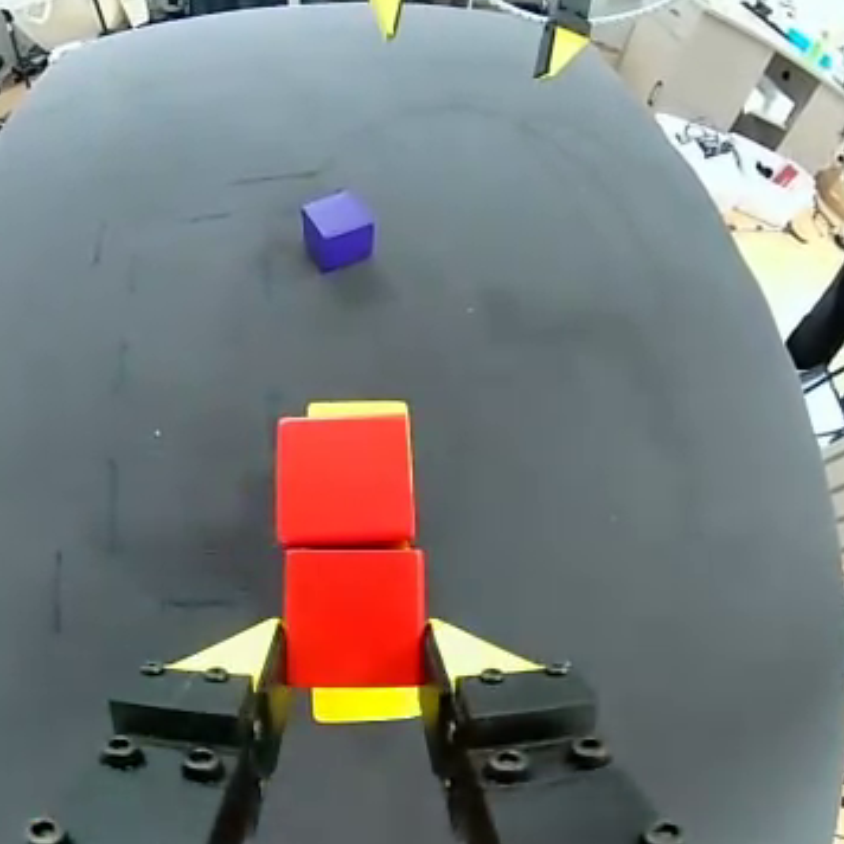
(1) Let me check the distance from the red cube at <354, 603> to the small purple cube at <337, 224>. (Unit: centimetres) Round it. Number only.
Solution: 22
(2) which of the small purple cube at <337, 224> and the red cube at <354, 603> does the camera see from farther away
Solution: small purple cube
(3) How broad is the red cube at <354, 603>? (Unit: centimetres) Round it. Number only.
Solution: 3
